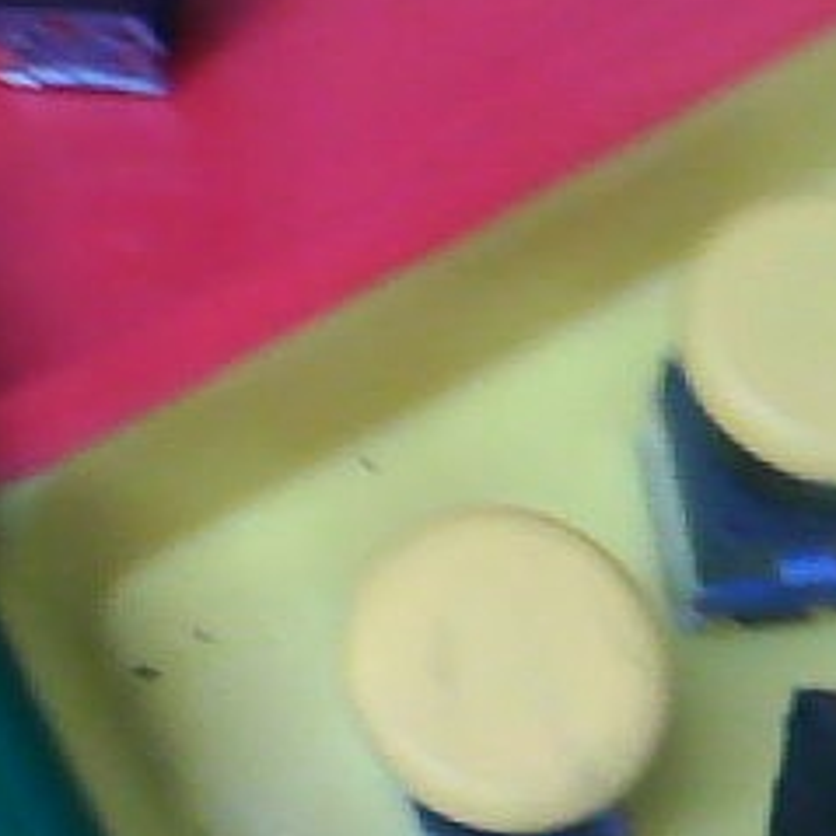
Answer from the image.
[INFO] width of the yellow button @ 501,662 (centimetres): 3.6
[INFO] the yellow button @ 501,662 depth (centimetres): 20.3
